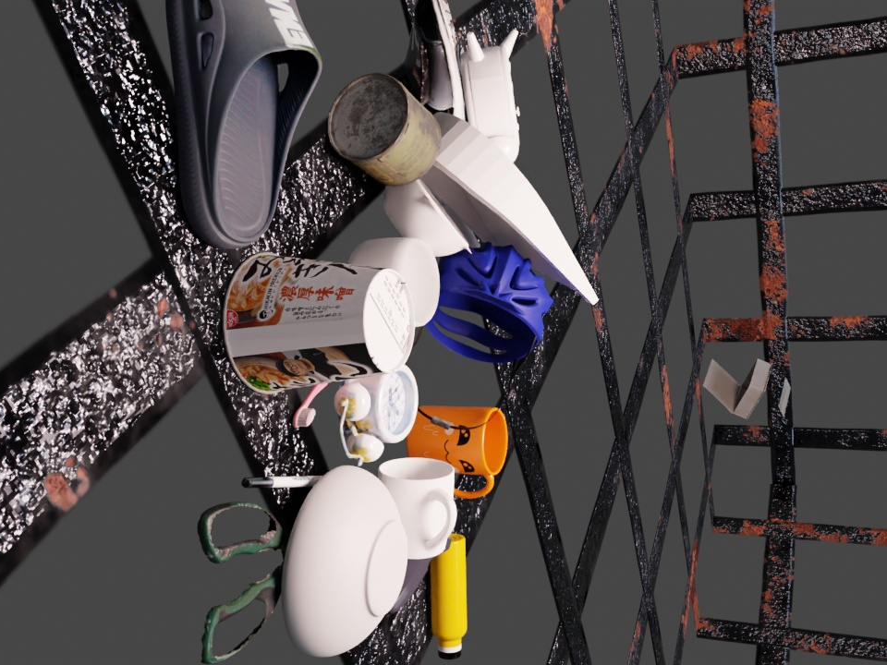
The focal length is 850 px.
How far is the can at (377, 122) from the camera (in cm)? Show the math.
Opposite edges: (336, 97), (433, 163)
Physical size ≈ 11.6 cm
Size in pixels = √((433 - 336)² + (163 - 97)²) = 117 px
Distance = focal length × physical size / size in pixels = 850 × 11.6 / 117 = 84.3 cm
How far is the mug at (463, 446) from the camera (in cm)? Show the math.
Opposite edges: (406, 450), (507, 450)
Physical size ≈ 11.9 cm
Size in pixels = 507 - 406 = 101 px
Distance = focal length × physical size / size in pixels = 850 × 11.9 / 101 = 100.1 cm
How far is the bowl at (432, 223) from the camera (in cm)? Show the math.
Opposite edges: (393, 186), (450, 255)
Physical size ≈ 9.7 cm
Size in pixels = √((450 - 393)² + (255 - 186)²) = 89 px
Distance = focal length × physical size / size in pixels = 850 × 9.7 / 89 = 92.6 cm
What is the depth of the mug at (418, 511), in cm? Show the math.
Opposite edges: (417, 457), (417, 560)
Physical size ≈ 10.8 cm
Size in pixels = 560 - 457 = 103 px
Distance = focal length × physical size / size in pixels = 850 × 10.8 / 103 = 89.1 cm
